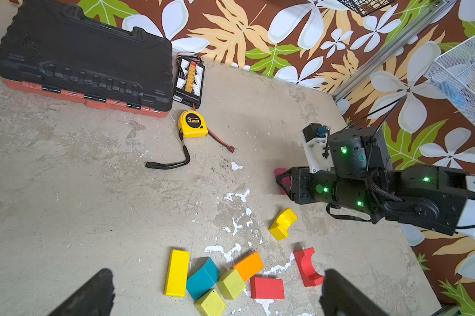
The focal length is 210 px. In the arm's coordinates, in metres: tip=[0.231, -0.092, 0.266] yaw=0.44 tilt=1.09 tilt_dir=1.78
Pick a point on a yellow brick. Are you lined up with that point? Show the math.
Yellow brick: at (180, 257)
Where the gripper would land if lowered straight down: (138, 302)
Offset right in the image ≈ 0.049 m
Offset up in the image ≈ 0.055 m
Image right, in the arm's axes = (cos(yaw), sin(yaw)) = (cos(0.44), sin(0.44)) = (0.905, 0.426)
Image up, in the arm's axes = (-sin(yaw), cos(yaw)) = (-0.426, 0.905)
Move = offset right · image right + offset up · image up = 0.049 · (0.905, 0.426) + 0.055 · (-0.426, 0.905) = (0.021, 0.071) m
Goal = tip + move = (0.231, -0.092) + (0.021, 0.071) = (0.252, -0.021) m
Length of the move = √(0.021² + 0.071²) = 0.074 m
Lined up (within 0.02 m)? 0.074 ≥ 0.02, so no
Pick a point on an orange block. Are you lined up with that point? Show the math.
Orange block: at (249, 266)
Where the gripper would land if lowered straight down: (138, 302)
Offset right in the image ≈ 0.173 m
Offset up in the image ≈ 0.050 m
Image right, in the arm's axes = (cos(yaw), sin(yaw)) = (cos(0.44), sin(0.44)) = (0.905, 0.426)
Image up, in the arm's axes = (-sin(yaw), cos(yaw)) = (-0.426, 0.905)
Move = offset right · image right + offset up · image up = 0.173 · (0.905, 0.426) + 0.050 · (-0.426, 0.905) = (0.135, 0.119) m
Goal = tip + move = (0.231, -0.092) + (0.135, 0.119) = (0.366, 0.027) m
Length of the move = √(0.135² + 0.119²) = 0.180 m
Lined up (within 0.02 m)? 0.180 ≥ 0.02, so no
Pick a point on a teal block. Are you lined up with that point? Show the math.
Teal block: at (201, 281)
Where the gripper would land if lowered straight down: (138, 302)
Offset right in the image ≈ 0.084 m
Offset up in the image ≈ 0.025 m
Image right, in the arm's axes = (cos(yaw), sin(yaw)) = (cos(0.44), sin(0.44)) = (0.905, 0.426)
Image up, in the arm's axes = (-sin(yaw), cos(yaw)) = (-0.426, 0.905)
Move = offset right · image right + offset up · image up = 0.084 · (0.905, 0.426) + 0.025 · (-0.426, 0.905) = (0.065, 0.058) m
Goal = tip + move = (0.231, -0.092) + (0.065, 0.058) = (0.296, -0.034) m
Length of the move = √(0.065² + 0.058²) = 0.087 m
Lined up (within 0.02 m)? 0.087 ≥ 0.02, so no
